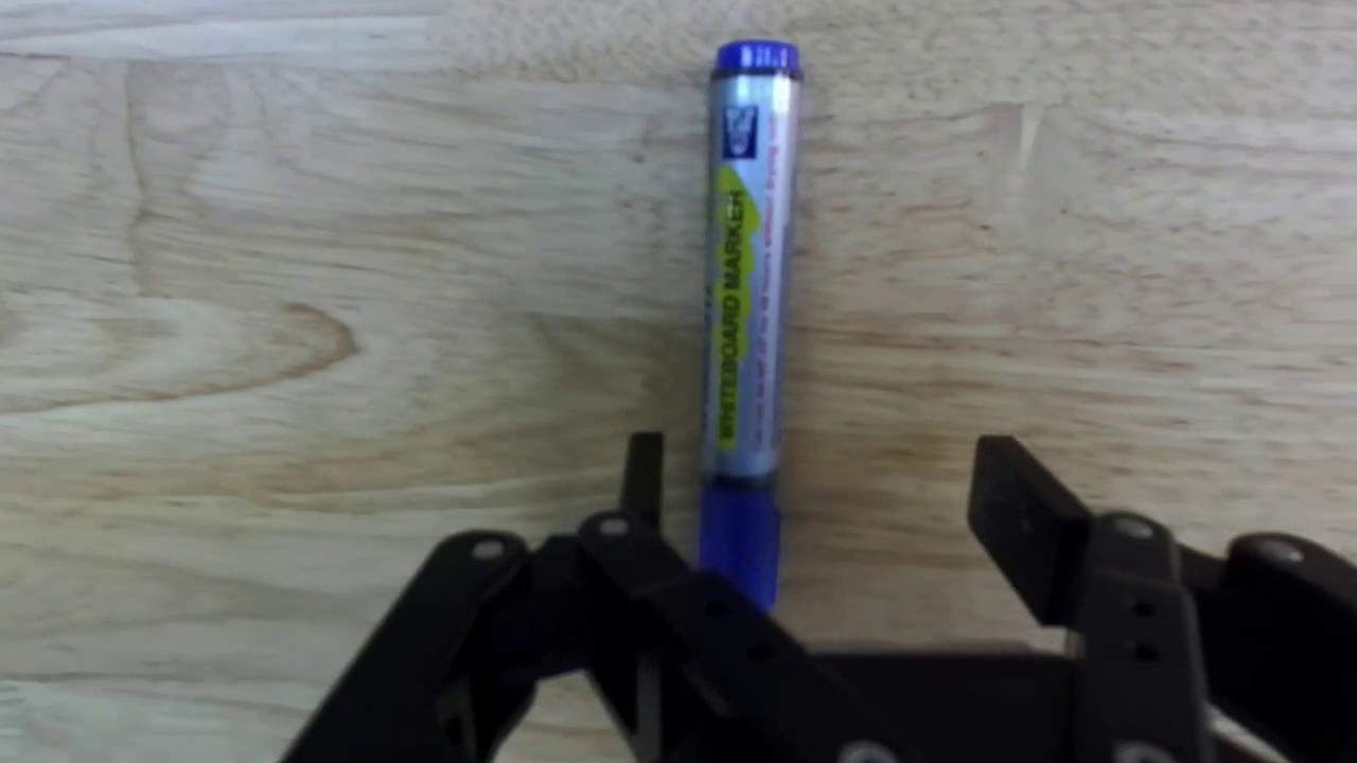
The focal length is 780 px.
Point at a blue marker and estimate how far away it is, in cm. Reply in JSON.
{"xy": [756, 77], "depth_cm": 15.5}
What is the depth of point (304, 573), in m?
0.20
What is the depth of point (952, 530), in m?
0.19
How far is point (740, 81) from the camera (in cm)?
15.5
